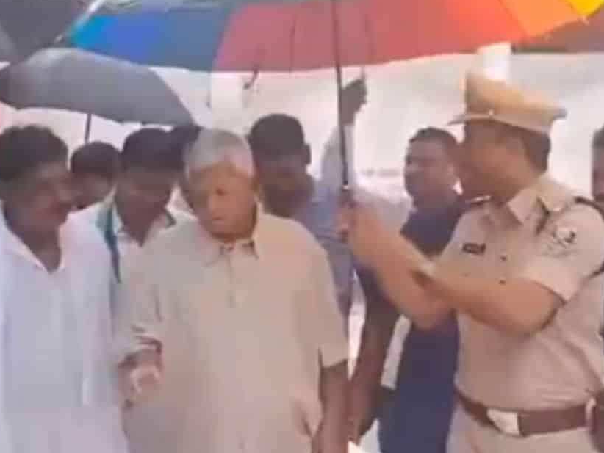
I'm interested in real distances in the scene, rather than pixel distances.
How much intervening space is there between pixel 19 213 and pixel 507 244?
1.38 metres

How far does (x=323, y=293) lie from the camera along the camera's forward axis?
533 cm

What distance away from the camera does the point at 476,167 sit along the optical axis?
511cm

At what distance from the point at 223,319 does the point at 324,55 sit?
65.1 inches

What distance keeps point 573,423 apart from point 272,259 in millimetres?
948

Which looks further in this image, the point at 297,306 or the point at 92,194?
the point at 92,194

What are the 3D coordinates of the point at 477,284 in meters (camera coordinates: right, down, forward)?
(0.46, 0.15, 4.89)

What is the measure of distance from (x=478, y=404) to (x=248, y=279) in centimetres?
73

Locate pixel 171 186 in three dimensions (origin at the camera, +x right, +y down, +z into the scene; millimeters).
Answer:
(-452, -140, 6485)

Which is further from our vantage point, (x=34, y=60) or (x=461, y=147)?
(x=34, y=60)

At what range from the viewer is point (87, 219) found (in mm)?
6055

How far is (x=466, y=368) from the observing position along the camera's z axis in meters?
5.23

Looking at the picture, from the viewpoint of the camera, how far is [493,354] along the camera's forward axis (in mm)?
5101

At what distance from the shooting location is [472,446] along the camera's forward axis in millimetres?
5215

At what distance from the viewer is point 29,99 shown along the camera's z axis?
23.7 feet

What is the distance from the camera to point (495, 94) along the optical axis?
508 centimetres

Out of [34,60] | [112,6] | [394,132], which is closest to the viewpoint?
[112,6]

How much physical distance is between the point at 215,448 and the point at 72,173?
3.36 feet

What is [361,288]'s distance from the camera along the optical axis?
6108mm

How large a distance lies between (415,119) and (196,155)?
10296 millimetres

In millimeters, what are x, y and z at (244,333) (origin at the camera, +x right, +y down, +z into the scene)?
(-159, 296, 5138)

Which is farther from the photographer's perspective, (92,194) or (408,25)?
(92,194)

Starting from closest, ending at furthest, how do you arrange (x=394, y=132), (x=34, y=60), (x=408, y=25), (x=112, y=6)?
(x=112, y=6) → (x=408, y=25) → (x=34, y=60) → (x=394, y=132)
